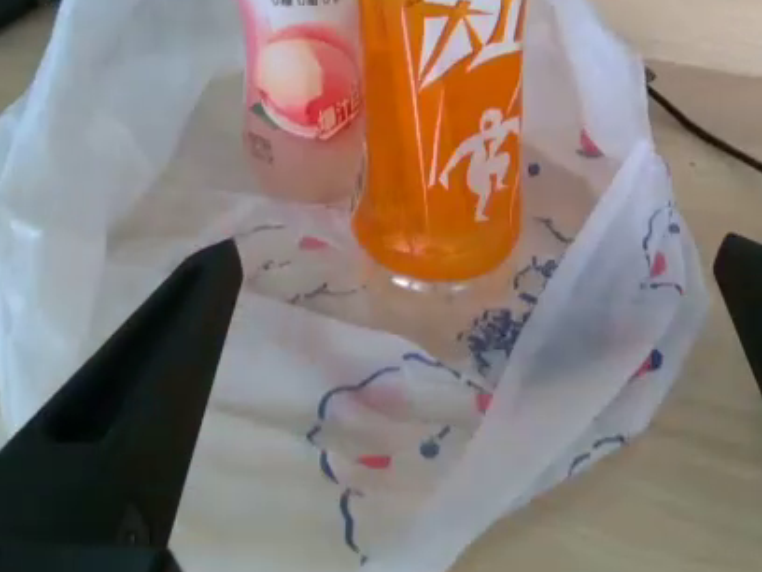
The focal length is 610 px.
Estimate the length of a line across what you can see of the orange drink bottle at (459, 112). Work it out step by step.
Physical size ≈ 5.2 cm
Edge pixels: (369, 112), (520, 113)
Size in the image = √((520 - 369)² + (113 - 112)²) = 151 px
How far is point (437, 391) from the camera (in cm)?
21.3
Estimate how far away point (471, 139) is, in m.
0.20
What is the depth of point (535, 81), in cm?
29.6
